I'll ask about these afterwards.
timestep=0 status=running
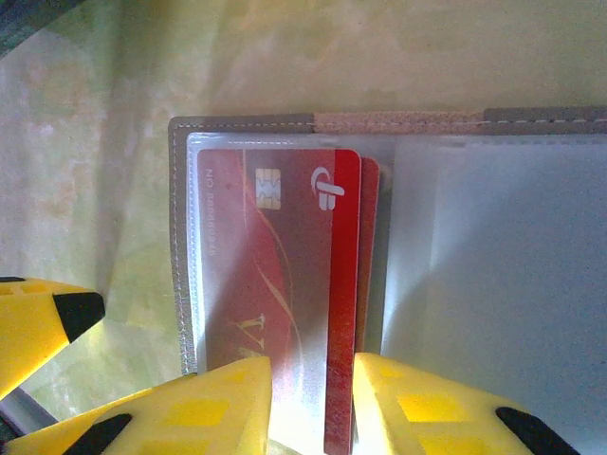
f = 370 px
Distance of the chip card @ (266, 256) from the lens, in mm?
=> 106 mm
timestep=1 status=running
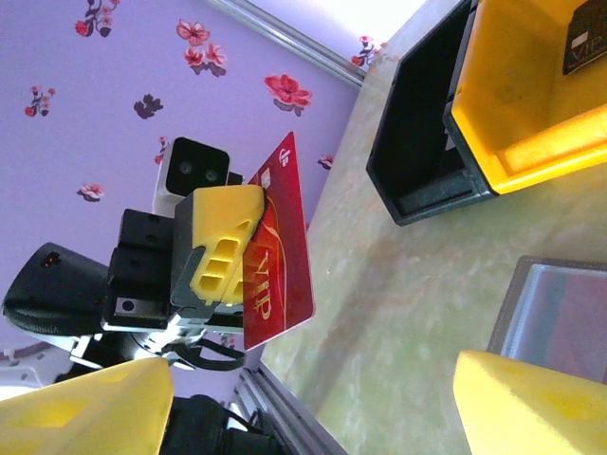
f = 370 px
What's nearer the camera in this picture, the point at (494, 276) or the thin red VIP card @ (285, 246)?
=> The thin red VIP card @ (285, 246)
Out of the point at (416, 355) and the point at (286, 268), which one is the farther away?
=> The point at (416, 355)
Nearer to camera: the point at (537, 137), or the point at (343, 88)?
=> The point at (537, 137)
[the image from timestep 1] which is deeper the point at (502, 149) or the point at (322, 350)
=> The point at (322, 350)
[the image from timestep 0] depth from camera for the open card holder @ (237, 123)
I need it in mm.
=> 120 mm
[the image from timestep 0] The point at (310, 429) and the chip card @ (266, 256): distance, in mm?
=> 52 mm
